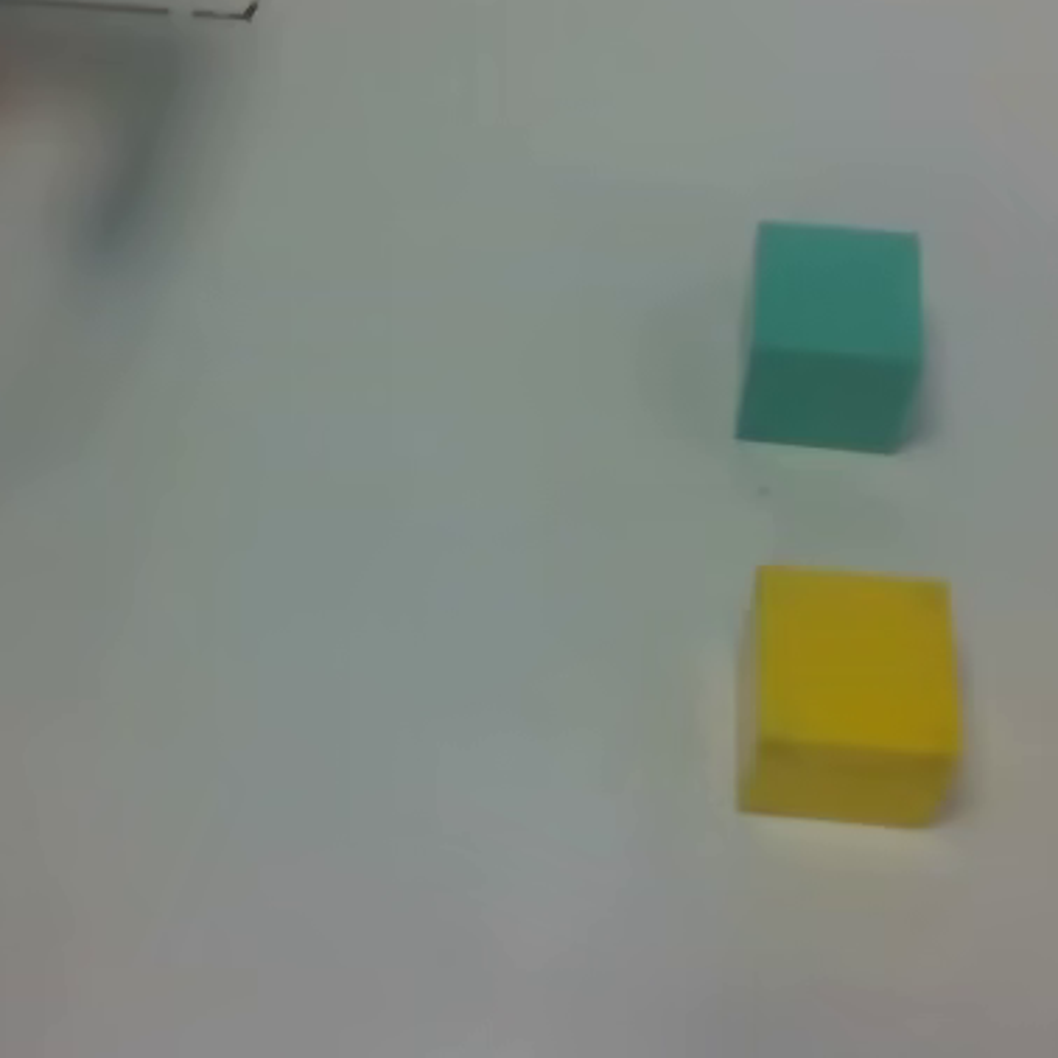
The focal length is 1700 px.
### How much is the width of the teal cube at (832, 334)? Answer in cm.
4.0

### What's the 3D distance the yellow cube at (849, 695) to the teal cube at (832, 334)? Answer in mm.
95

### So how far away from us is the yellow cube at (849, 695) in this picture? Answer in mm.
346

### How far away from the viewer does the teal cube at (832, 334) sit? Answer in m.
0.403

